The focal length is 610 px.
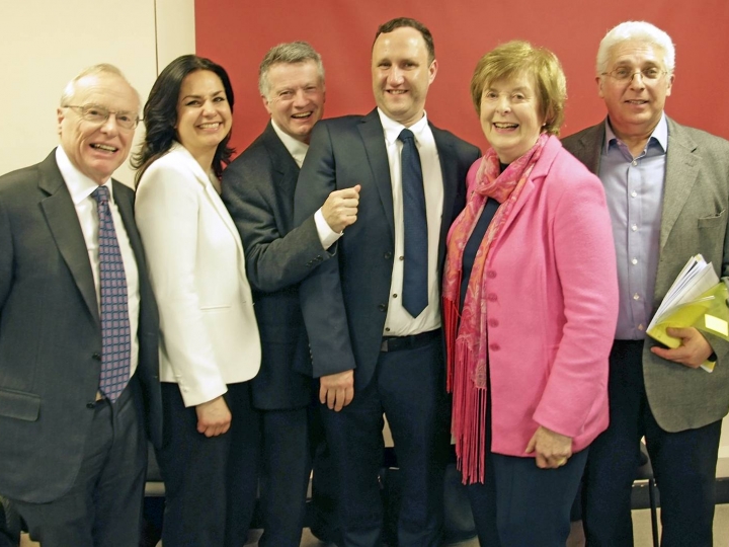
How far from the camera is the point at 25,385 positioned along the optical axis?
4.82 feet

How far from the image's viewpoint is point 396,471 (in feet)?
8.17

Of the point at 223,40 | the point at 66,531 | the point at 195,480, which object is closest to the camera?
the point at 66,531

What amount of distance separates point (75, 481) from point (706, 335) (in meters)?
1.81

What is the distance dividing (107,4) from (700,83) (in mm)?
2524

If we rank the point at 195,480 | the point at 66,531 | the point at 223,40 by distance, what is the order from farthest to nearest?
the point at 223,40
the point at 195,480
the point at 66,531

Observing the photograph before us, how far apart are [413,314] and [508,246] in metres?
0.41

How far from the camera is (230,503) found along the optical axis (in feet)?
6.65

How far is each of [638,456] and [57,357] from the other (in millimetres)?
1722

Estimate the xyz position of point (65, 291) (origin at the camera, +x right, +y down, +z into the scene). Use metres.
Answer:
(-0.73, 0.04, 1.48)

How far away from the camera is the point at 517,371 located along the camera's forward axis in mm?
1609

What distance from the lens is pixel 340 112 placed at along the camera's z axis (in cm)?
264

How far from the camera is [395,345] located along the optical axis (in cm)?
193

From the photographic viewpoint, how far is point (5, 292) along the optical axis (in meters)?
1.46

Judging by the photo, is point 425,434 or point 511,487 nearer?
point 511,487

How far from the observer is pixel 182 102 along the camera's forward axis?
1.91 meters

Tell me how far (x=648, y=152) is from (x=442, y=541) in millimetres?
1704

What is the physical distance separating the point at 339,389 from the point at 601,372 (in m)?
0.75

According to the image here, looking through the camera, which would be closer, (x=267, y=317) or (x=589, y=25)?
(x=267, y=317)

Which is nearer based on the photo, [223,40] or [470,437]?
[470,437]

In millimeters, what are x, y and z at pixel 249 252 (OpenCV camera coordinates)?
(-354, -64, 1883)

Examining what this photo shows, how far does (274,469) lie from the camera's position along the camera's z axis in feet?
6.60

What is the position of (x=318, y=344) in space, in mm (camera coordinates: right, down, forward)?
(-137, 212, 1819)
